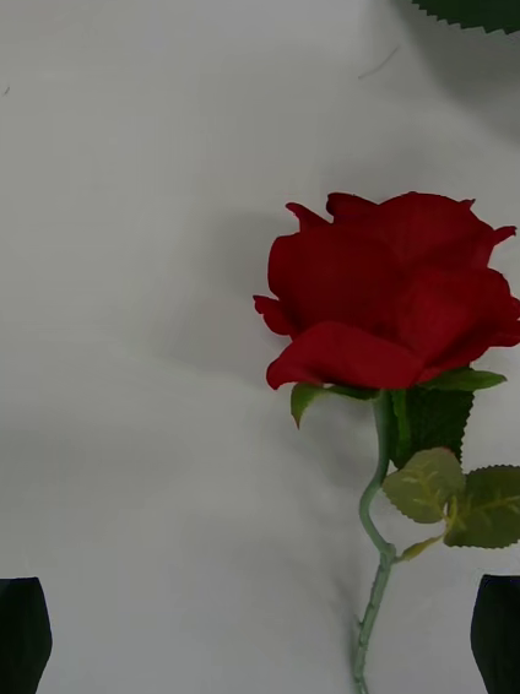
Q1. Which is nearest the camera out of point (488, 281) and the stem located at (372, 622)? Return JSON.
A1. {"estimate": "point (488, 281)"}

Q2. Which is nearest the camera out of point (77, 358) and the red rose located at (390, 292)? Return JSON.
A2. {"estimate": "red rose located at (390, 292)"}

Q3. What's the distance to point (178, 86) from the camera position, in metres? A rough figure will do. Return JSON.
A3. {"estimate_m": 0.17}

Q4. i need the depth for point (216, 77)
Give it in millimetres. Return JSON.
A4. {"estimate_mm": 175}

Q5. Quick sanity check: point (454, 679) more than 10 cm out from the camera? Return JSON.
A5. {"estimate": true}

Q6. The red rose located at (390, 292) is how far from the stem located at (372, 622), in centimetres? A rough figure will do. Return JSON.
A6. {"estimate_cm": 19}

